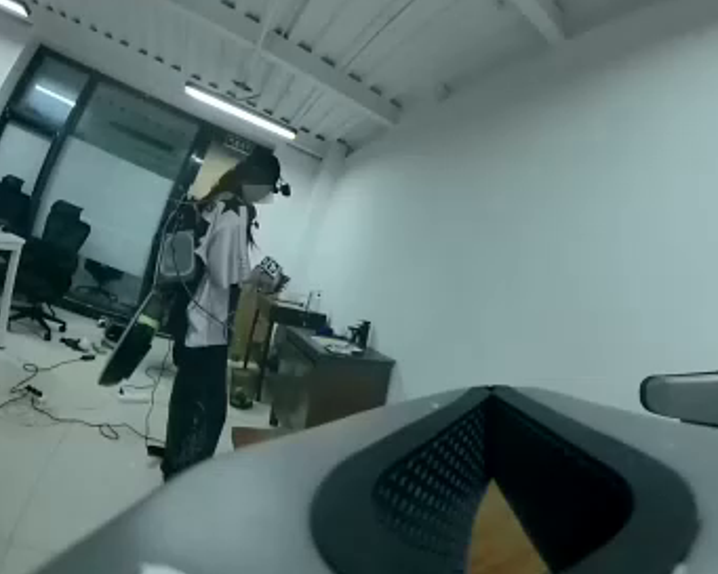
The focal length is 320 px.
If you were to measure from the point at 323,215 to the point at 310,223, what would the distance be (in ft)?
0.584

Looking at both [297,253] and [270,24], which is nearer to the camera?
[270,24]

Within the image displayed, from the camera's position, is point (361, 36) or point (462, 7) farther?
point (361, 36)

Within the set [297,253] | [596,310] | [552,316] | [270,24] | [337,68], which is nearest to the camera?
[596,310]

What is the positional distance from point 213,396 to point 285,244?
8.875 ft

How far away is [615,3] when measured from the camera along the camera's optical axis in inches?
35.15

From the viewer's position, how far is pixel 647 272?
76.2cm

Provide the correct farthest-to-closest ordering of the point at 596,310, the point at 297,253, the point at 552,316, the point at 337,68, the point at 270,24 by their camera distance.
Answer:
the point at 297,253 > the point at 337,68 > the point at 270,24 > the point at 552,316 > the point at 596,310

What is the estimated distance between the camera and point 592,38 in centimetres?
103.3

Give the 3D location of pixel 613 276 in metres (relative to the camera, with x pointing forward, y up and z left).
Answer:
(0.873, 0.012, -0.874)

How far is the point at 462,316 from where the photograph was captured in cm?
150.9

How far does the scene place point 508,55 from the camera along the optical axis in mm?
1600

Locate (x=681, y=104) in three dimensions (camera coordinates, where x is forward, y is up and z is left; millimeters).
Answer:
(649, 687, -1157)

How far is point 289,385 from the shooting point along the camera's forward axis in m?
2.101

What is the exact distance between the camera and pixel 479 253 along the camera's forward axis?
1.494 meters

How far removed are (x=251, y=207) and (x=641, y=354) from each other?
1.674m

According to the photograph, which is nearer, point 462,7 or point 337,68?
point 462,7

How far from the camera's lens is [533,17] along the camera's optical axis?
112.4cm

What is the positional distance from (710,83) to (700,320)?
940 millimetres

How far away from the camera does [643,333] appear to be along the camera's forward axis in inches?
29.69

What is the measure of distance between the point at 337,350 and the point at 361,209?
4.582 feet

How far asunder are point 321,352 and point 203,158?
3.174 m

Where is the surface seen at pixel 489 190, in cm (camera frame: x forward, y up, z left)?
(151.2, 50.8, -66.3)
